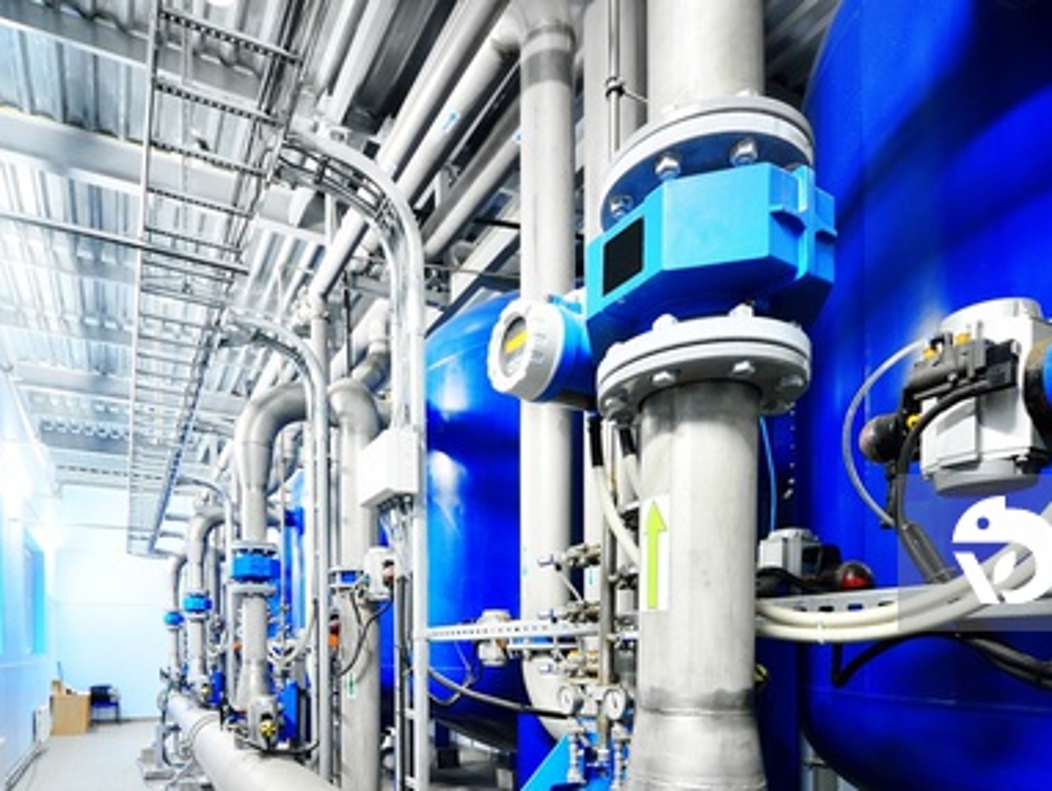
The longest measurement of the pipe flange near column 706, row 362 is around 0.3 meters.
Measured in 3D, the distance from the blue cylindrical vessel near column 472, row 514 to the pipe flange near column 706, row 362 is 2.1 meters.
